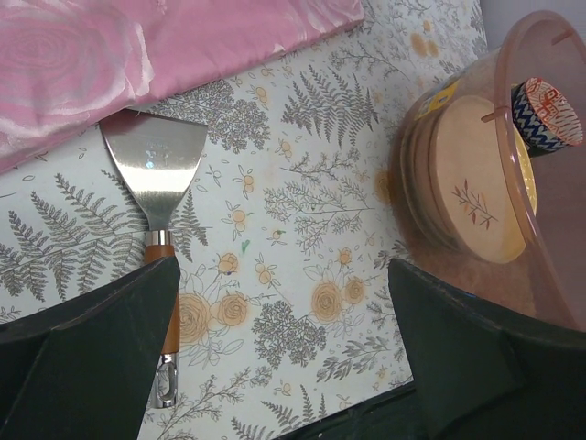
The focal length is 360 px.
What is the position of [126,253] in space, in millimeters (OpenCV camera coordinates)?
(-118, 22, 266)

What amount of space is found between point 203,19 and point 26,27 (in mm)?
140

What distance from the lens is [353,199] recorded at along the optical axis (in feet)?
1.36

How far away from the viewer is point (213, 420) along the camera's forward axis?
28.3 cm

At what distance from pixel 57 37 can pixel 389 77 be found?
398mm

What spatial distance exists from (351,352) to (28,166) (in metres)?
0.33

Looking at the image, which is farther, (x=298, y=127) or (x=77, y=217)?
(x=298, y=127)

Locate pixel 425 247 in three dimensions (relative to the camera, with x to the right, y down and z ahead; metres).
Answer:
(0.176, 0.031, 0.451)

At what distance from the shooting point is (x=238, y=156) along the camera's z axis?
335mm

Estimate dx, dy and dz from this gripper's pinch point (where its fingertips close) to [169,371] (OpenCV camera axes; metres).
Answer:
(-0.079, 0.085, 0.099)

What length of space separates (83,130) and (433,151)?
33.9 centimetres

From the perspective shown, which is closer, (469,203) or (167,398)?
(167,398)

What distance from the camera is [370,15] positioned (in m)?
0.49

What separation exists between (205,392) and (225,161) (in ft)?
0.64

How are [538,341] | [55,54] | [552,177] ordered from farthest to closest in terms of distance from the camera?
[552,177] → [55,54] → [538,341]

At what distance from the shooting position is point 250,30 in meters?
0.35

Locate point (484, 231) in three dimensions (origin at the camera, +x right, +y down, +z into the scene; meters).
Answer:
(0.233, 0.010, 0.418)

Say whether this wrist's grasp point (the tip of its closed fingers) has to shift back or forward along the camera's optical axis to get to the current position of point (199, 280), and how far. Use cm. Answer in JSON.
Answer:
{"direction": "forward", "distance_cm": 14.5}

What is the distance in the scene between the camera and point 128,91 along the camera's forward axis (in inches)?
10.00

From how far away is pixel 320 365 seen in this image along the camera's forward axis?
350 millimetres

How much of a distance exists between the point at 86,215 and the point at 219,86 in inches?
6.58

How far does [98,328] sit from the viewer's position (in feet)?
0.28

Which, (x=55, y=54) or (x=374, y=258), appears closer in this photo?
(x=55, y=54)

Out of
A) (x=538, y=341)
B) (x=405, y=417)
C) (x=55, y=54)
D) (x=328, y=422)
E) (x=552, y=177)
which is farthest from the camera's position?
(x=552, y=177)

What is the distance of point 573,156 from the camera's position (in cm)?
56.0

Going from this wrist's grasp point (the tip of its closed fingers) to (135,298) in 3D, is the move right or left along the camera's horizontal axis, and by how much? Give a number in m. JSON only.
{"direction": "left", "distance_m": 0.044}

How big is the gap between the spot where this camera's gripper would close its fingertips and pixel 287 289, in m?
0.20
